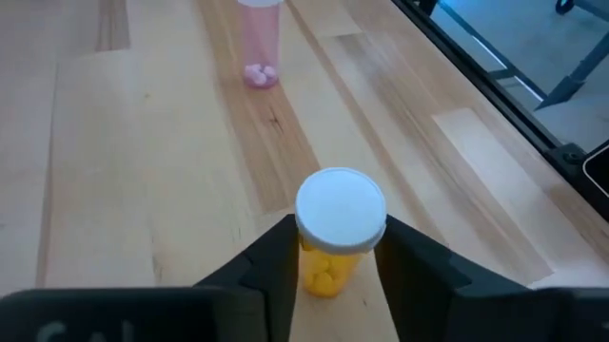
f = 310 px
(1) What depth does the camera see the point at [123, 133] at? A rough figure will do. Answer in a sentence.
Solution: Seen from the camera, the point at [123, 133] lies at a depth of 17 centimeters.
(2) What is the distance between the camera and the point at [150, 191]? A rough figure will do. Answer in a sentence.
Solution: Seen from the camera, the point at [150, 191] lies at a depth of 15 centimeters.
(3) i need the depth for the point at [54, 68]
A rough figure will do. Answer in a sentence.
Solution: The distance from the camera to the point at [54, 68] is 20 centimeters.
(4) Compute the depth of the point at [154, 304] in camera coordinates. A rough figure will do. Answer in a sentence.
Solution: Measured from the camera, the point at [154, 304] is 4 centimeters away.
